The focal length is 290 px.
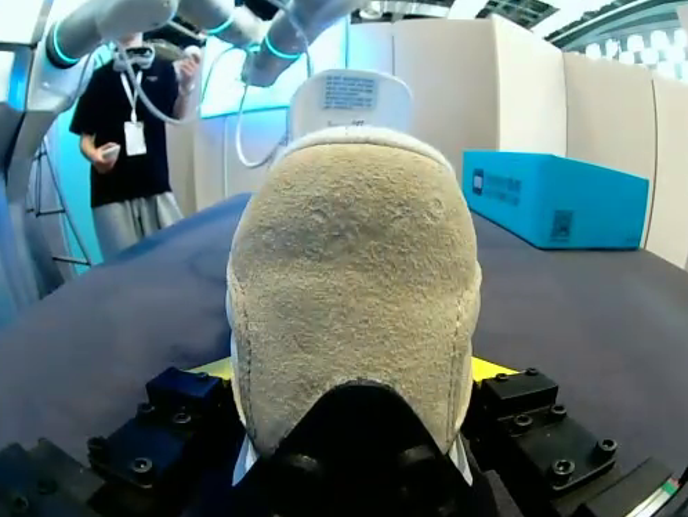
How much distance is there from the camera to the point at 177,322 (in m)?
0.202

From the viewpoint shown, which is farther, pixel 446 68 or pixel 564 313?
pixel 446 68

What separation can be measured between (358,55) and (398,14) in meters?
4.896

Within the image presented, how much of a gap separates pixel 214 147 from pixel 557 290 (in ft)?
6.914

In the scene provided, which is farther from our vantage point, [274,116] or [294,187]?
[274,116]

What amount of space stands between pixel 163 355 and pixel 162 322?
47 mm

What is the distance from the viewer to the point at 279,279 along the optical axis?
79mm

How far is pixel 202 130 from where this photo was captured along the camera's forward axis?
1.749 meters

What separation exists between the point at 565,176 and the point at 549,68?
193.4 cm

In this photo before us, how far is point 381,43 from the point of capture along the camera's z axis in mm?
1601

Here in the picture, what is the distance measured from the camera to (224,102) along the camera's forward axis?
1.635 m

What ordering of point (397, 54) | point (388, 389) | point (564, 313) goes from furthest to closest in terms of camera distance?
point (397, 54)
point (564, 313)
point (388, 389)

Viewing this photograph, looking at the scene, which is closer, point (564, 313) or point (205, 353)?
point (205, 353)

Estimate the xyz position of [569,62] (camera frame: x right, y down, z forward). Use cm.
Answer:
(167.3, -144.5, 129.0)

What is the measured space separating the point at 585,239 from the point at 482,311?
0.313 meters

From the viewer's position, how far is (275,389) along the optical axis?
7.5 centimetres

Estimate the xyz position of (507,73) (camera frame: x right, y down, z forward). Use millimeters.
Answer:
(983, -1110, 1292)

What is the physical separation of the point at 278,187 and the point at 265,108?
188.1cm

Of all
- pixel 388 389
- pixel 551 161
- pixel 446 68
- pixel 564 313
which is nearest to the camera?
pixel 388 389

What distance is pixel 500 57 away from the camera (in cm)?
124.3

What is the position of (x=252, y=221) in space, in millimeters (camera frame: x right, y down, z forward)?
(-27, -11, 82)

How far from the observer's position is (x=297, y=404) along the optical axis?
73 millimetres

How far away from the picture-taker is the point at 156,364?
6.06 inches
